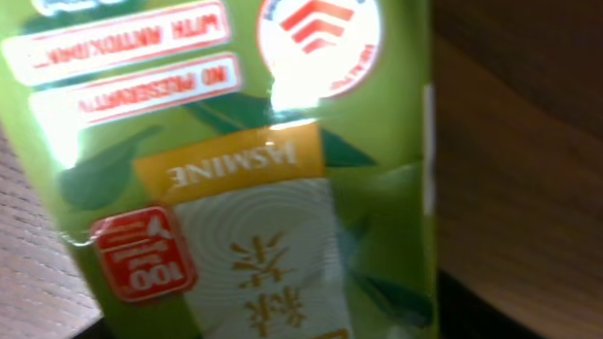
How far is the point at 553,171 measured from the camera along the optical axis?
0.087m

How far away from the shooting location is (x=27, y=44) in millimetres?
44

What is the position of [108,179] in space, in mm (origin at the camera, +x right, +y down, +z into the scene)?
(-29, 2, 50)

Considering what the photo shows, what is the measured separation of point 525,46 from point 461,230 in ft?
0.157

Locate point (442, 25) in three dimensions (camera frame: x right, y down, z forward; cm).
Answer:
(3.0, -3.1, 7.3)

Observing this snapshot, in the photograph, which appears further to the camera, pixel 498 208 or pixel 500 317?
pixel 498 208

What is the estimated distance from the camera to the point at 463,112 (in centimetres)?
8.0

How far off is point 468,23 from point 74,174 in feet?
0.266

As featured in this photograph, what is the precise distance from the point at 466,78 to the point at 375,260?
48mm

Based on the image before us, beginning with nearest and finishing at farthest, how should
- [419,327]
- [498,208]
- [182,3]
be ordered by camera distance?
[182,3] → [419,327] → [498,208]

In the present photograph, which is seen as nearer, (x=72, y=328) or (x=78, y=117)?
(x=78, y=117)

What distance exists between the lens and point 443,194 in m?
0.089

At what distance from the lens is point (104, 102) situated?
0.154ft

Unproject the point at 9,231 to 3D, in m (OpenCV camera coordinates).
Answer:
(-0.081, 0.017, 0.090)

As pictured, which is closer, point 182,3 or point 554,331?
point 182,3

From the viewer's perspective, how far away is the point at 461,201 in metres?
0.090

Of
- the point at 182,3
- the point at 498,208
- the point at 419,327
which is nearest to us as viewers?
the point at 182,3

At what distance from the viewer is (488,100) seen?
7.9 cm

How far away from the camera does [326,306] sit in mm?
61

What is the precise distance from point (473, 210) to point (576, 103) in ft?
0.112

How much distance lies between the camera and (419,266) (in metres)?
0.063

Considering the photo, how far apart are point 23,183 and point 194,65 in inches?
2.79
